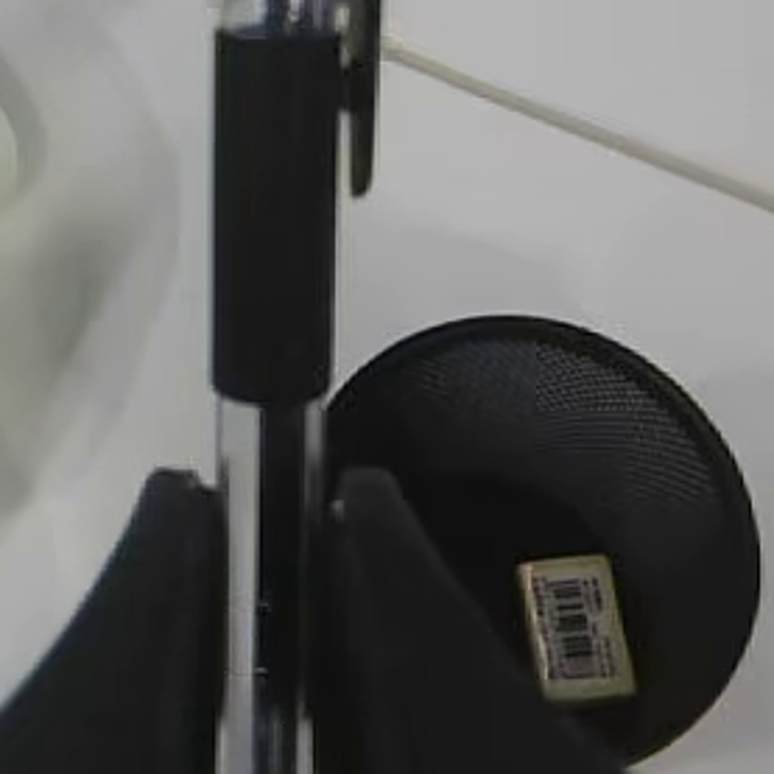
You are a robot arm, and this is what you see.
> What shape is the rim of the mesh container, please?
Round
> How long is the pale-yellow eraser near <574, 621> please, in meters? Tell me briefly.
I make the pale-yellow eraser near <574, 621> about 0.034 metres.
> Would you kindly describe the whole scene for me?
A black gripper holds a clear pen with a black grip and a dark clip over a white surface. To the right is a round black mesh container with a small pale-yellow block bearing a barcode inside it. A thin pale cord runs across the upper right, and part of a blurry whitish object shows at the left edge.
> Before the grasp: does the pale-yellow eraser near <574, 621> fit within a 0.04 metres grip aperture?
Yep
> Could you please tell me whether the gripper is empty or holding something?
Holding something
